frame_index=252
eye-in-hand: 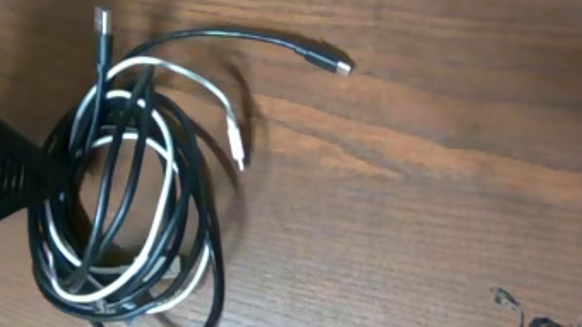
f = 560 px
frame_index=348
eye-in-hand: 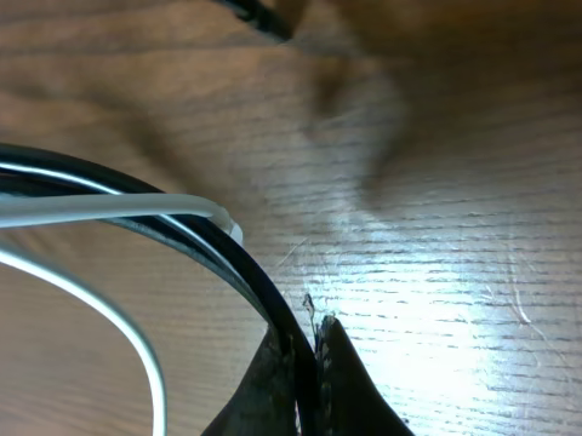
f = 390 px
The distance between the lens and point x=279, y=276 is 15cm.
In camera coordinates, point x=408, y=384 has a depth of 14cm.
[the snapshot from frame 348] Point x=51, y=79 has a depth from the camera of 16cm.
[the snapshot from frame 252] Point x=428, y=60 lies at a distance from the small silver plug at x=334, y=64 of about 5cm.
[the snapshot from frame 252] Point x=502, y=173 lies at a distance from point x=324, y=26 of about 12cm.
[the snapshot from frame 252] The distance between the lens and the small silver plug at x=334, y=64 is 31cm.
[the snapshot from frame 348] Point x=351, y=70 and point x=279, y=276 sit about 8cm from each other.
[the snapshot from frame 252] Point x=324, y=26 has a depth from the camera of 32cm.
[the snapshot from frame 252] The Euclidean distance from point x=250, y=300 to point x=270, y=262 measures 2cm.
